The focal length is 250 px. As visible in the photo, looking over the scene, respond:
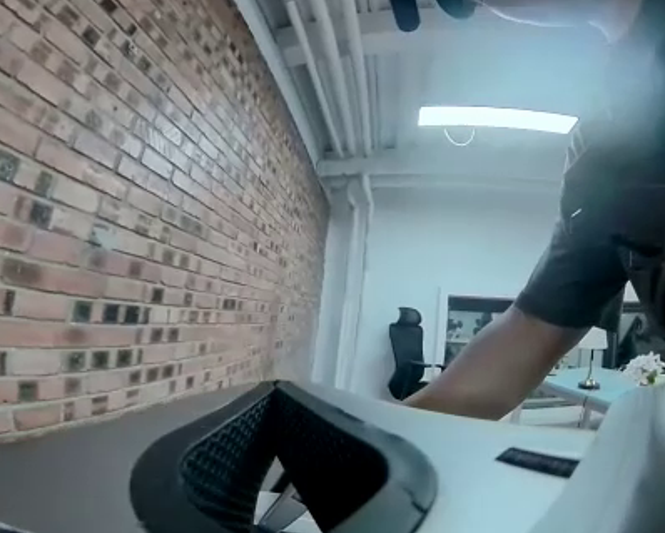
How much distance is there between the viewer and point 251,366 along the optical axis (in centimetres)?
125.3

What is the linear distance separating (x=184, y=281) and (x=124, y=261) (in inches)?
9.65

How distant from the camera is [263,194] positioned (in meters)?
1.271

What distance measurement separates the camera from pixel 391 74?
173.2 centimetres

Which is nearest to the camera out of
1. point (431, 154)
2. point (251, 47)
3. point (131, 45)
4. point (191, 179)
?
point (131, 45)

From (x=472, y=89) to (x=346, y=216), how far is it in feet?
6.383

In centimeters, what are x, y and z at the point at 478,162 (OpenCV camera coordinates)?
(162.8, -108.3, 252.5)

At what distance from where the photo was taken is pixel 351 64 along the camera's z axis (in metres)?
1.528

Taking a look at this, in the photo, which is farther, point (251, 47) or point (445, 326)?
point (445, 326)

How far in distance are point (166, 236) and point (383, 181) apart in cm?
259.7

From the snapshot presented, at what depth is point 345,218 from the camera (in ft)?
10.502

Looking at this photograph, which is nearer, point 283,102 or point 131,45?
point 131,45

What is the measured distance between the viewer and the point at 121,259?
0.477 m

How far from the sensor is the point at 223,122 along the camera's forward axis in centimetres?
84.4

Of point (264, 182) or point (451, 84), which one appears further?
point (451, 84)

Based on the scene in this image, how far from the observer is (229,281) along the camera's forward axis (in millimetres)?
1004

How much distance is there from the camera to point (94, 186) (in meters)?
0.382

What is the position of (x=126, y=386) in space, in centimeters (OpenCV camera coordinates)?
(-52.0, 33.4, 49.3)

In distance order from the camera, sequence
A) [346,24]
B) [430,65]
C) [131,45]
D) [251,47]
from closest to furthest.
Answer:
[131,45]
[251,47]
[346,24]
[430,65]

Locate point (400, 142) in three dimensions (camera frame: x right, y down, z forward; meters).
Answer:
(0.783, -1.340, 2.615)

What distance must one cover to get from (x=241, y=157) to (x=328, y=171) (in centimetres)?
177.6

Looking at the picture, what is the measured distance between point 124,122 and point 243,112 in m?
0.668

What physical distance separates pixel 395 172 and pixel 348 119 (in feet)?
2.759
